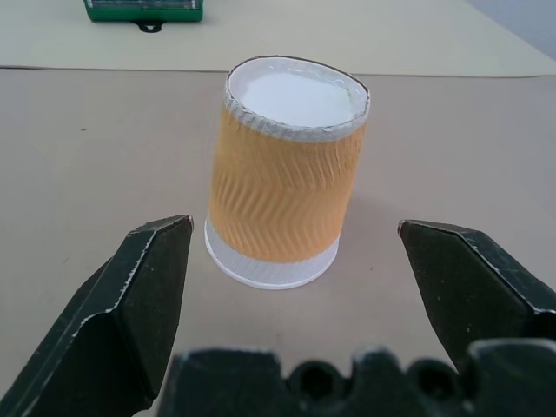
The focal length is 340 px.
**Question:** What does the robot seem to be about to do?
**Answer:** Grasp the orange and white cylinder

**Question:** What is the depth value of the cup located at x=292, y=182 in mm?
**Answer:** 142 mm

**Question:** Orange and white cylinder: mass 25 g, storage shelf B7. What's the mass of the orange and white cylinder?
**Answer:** The orange and white cylinder has a mass of 25 g.

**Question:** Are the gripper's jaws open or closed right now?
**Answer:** Open

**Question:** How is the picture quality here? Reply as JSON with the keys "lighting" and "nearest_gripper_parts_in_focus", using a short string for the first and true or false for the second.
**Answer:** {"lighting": "soft and even", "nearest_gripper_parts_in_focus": false}

